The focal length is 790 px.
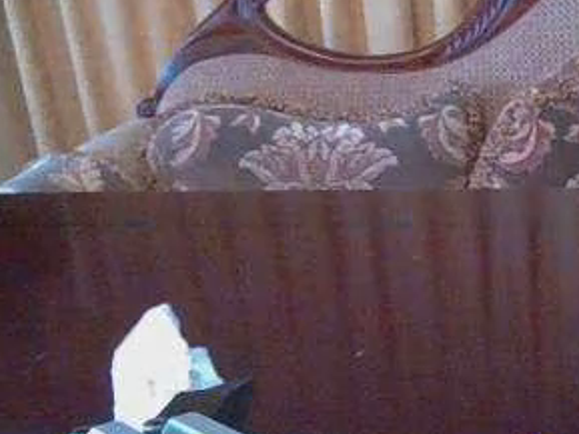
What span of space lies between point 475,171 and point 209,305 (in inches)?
44.73

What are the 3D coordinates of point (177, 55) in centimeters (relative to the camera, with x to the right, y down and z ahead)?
(-26.0, -38.8, 192.7)

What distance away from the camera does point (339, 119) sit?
166.3 centimetres

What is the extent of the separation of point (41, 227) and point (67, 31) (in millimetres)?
2114

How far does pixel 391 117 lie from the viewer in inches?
63.63

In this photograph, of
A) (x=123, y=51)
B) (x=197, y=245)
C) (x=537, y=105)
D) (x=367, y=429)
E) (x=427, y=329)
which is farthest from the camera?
(x=123, y=51)

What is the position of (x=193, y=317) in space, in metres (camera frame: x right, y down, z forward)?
(-0.051, 0.055, 0.444)

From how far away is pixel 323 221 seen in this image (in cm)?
54.8

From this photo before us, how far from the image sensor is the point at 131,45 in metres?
2.597

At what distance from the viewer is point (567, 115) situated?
1.377m

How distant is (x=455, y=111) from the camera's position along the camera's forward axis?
5.123 feet

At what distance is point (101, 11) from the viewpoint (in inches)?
101.12

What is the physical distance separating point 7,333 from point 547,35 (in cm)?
137.7

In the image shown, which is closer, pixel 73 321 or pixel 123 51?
pixel 73 321

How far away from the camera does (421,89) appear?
5.458ft

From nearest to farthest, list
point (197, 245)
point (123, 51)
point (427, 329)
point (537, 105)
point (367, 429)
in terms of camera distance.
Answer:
point (367, 429) < point (427, 329) < point (197, 245) < point (537, 105) < point (123, 51)

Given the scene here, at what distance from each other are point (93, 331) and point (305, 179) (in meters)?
1.127

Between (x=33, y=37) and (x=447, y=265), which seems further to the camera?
(x=33, y=37)

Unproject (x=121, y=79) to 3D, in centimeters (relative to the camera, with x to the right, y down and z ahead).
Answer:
(-53.4, -45.0, 264.5)

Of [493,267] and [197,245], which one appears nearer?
[493,267]

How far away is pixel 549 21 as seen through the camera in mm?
1570

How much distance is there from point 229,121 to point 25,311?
1.199 meters

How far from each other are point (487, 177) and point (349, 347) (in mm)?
1129
